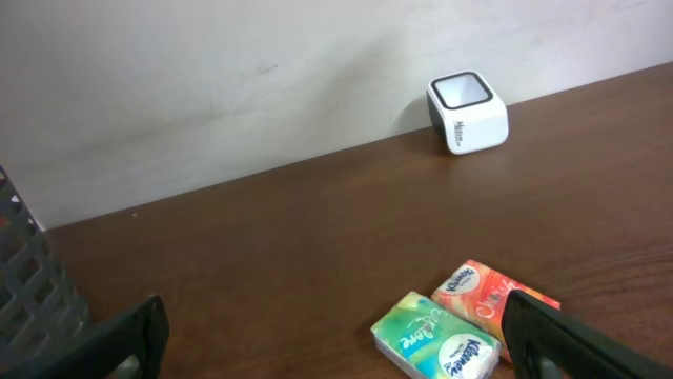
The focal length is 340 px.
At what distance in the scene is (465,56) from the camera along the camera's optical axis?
579mm

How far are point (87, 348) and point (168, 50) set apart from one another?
583 millimetres

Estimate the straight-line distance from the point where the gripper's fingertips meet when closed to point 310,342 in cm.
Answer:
22.5

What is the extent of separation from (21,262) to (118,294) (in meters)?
0.178

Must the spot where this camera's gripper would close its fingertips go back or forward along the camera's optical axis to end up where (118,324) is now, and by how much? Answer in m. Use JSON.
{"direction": "back", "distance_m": 0.020}

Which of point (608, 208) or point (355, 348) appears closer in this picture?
point (355, 348)

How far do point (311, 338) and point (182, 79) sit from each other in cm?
47.3

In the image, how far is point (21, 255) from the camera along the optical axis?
272mm

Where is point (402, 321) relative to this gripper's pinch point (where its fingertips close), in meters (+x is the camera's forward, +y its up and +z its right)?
(0.163, -0.066, 0.051)

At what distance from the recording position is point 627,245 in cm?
30.1

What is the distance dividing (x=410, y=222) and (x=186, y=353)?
271 mm

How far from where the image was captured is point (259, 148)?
24.87 inches

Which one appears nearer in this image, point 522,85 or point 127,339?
point 127,339

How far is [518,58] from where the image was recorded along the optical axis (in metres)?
0.587

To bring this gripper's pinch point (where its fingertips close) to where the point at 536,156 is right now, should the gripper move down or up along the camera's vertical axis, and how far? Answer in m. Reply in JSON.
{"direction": "up", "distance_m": 0.080}

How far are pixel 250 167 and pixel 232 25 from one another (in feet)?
0.803

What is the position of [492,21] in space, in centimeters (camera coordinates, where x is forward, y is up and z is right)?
(55.6, 27.7, 25.6)

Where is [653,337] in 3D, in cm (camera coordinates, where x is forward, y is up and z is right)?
(23.2, -10.0, 21.7)

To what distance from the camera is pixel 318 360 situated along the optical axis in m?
0.281

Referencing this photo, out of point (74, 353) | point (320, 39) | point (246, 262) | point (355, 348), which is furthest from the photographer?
point (320, 39)

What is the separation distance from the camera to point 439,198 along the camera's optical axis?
0.434m

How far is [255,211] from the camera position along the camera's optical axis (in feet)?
1.729

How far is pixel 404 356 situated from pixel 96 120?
2.055 feet

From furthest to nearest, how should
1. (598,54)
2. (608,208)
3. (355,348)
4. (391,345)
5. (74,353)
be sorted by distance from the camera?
(598,54) > (608,208) > (355,348) > (391,345) > (74,353)

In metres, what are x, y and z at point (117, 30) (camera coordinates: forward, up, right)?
(0.523, 0.249, -0.340)

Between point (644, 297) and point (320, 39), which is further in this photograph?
point (320, 39)

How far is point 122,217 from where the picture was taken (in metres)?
0.629
